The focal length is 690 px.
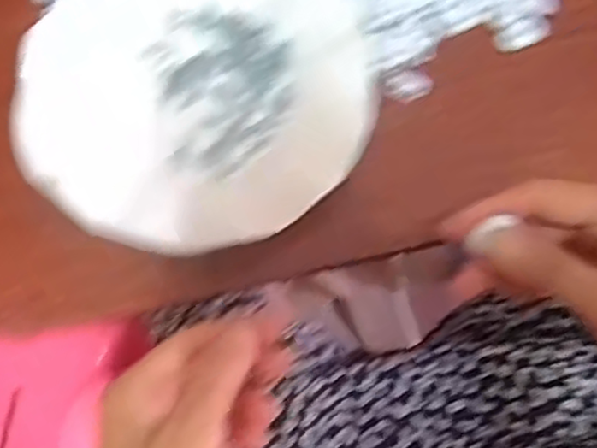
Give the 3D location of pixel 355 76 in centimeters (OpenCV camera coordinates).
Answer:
(3.0, -8.1, 39.0)

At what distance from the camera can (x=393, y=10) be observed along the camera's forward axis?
415 millimetres

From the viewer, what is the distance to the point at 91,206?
1.137 ft

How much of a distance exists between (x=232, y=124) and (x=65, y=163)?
0.310 ft

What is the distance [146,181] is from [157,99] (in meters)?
0.052

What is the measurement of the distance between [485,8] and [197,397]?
28.8cm

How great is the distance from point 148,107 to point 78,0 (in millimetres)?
78

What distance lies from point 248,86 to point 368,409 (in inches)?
8.83

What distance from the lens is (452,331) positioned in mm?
566

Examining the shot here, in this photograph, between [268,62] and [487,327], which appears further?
[487,327]

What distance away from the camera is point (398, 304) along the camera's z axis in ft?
2.857

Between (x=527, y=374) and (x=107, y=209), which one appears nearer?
(x=107, y=209)

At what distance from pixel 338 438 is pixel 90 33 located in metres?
0.294

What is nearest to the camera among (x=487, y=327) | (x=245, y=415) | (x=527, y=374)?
(x=245, y=415)

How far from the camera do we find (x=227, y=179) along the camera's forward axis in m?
0.370

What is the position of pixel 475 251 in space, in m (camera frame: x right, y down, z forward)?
(0.082, 0.013, 0.332)

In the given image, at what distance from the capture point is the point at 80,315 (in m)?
0.359

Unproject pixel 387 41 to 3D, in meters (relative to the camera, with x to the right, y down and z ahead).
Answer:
(0.050, -0.105, 0.408)

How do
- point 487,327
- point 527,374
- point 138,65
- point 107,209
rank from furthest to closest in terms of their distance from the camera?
point 487,327 > point 527,374 > point 138,65 > point 107,209

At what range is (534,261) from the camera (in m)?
0.321

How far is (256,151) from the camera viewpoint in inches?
14.91

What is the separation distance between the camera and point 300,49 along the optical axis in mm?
400

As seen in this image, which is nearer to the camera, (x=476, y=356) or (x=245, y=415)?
(x=245, y=415)
